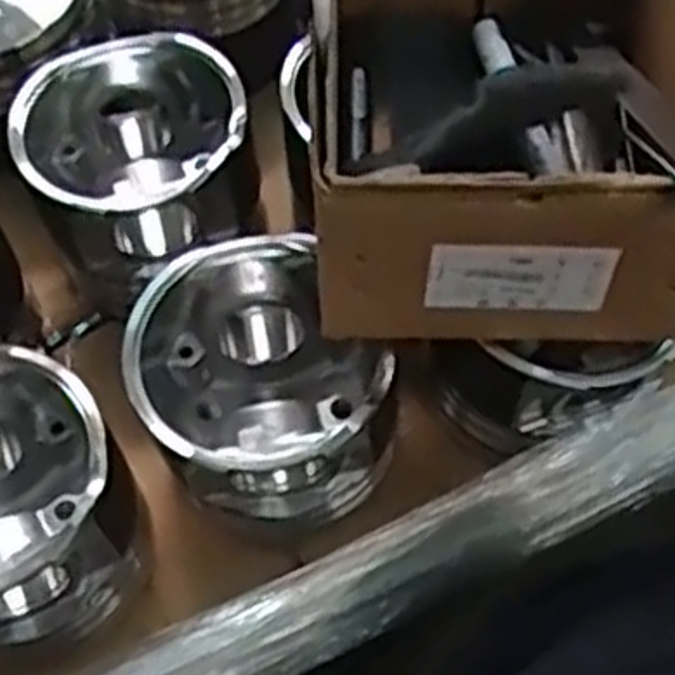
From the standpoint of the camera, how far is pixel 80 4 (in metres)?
0.61

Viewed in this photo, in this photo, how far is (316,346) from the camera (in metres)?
0.52

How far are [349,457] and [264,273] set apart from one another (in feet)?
0.30

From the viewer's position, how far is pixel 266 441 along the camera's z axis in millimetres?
457

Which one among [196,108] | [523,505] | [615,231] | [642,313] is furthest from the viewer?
[196,108]

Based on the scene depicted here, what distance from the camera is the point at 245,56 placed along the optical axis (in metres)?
0.66

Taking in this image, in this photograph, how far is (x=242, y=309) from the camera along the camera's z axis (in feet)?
1.63

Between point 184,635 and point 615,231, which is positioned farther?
point 184,635

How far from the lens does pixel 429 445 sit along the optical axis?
1.842 ft

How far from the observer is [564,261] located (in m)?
0.41

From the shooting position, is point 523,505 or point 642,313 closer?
point 642,313

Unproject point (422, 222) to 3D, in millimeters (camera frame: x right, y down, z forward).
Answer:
(30, -40, 398)

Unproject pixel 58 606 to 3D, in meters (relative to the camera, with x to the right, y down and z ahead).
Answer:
(-0.118, 0.114, 0.476)

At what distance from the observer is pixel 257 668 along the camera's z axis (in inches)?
18.97

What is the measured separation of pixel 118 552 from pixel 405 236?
7.36 inches

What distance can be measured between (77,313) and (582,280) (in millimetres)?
298

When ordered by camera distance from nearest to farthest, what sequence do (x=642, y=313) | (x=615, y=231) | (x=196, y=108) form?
(x=615, y=231)
(x=642, y=313)
(x=196, y=108)

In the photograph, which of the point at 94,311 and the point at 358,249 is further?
the point at 94,311

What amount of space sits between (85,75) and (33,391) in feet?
0.56

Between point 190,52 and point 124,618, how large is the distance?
28.3 cm

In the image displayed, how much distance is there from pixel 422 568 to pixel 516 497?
5.2cm

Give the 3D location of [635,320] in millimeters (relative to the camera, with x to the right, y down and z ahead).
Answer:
(120, -7, 450)

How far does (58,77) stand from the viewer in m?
0.57
